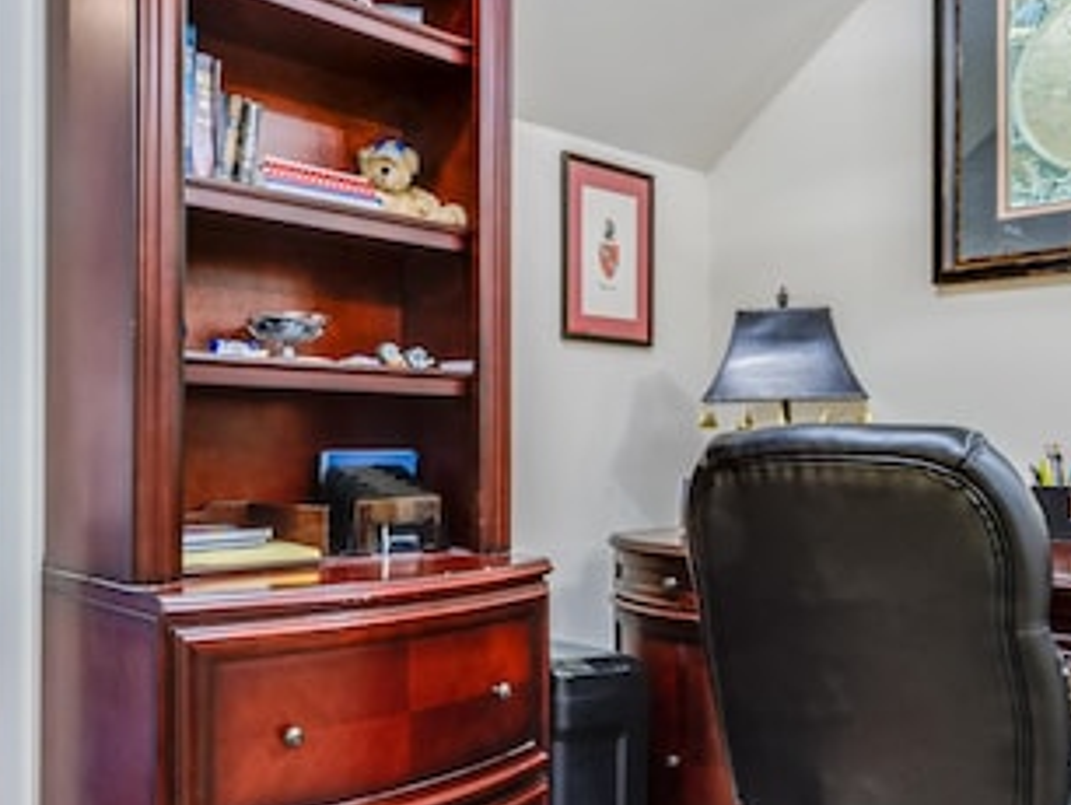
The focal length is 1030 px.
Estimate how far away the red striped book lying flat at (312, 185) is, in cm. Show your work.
Opposite edges: (257, 170), (382, 196)
True span: about 22.1 cm
Span in pixels = sqrt((382 - 257)^2 + (196 - 170)^2) = 128 px
Distance from the camera = focal length * true span / span in pixels = 1030 * 22.1 / 128 = 177.8 cm
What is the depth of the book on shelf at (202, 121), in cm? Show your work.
Opposite edges: (202, 51), (202, 178)
True span: about 20.4 cm
Span in pixels = 178 - 51 = 127 px
Distance from the camera = focal length * true span / span in pixels = 1030 * 20.4 / 127 = 165.4 cm
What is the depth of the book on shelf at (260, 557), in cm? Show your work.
Opposite edges: (182, 562), (319, 552)
True span: about 21.5 cm
Span in pixels = sqrt((319 - 182)^2 + (562 - 552)^2) = 137 px
Distance from the camera = focal length * true span / span in pixels = 1030 * 21.5 / 137 = 161.6 cm
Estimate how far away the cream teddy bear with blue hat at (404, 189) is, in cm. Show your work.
Opposite edges: (382, 138), (456, 227)
True span: about 21.7 cm
Span in pixels = sqrt((456 - 382)^2 + (227 - 138)^2) = 116 px
Distance from the camera = focal length * true span / span in pixels = 1030 * 21.7 / 116 = 192.7 cm
